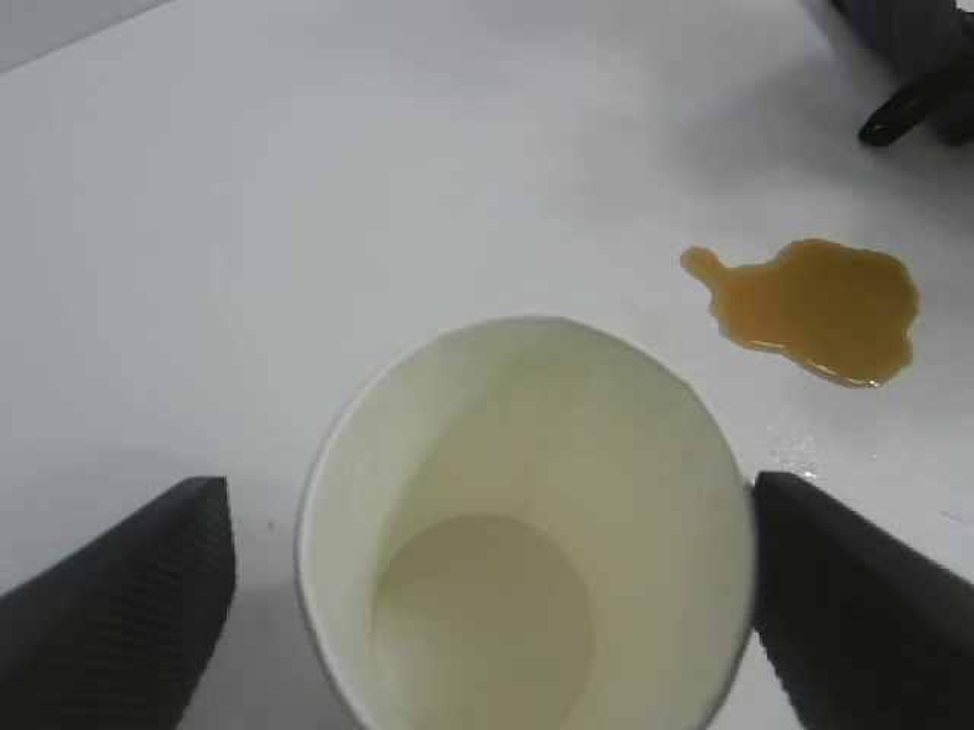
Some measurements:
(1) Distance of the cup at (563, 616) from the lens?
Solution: 18.1 centimetres or so.
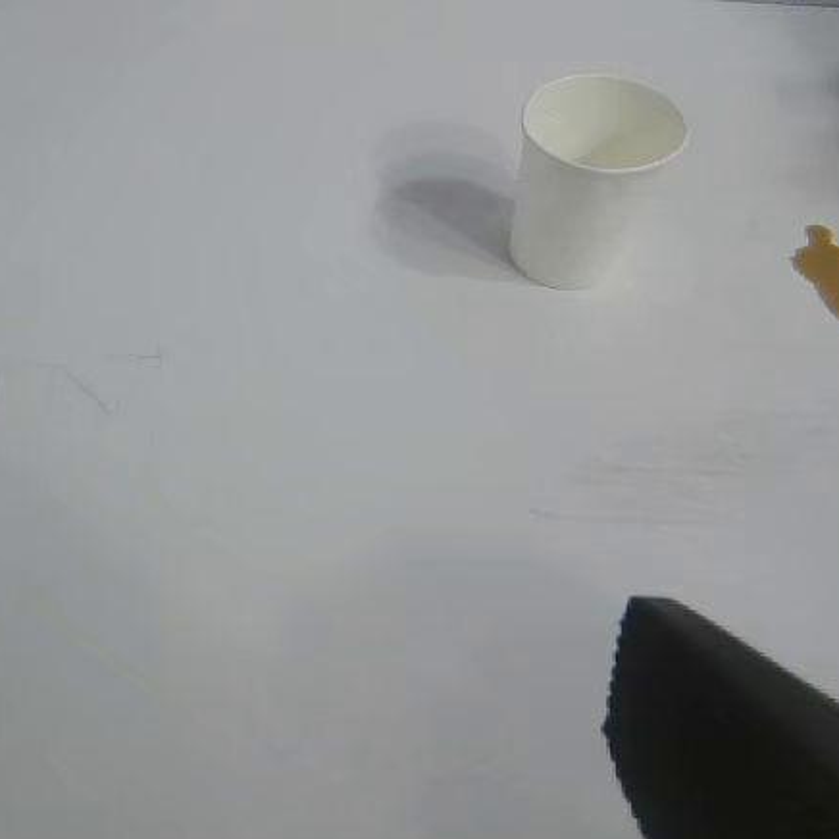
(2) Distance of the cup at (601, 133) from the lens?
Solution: 49.9 centimetres or so.
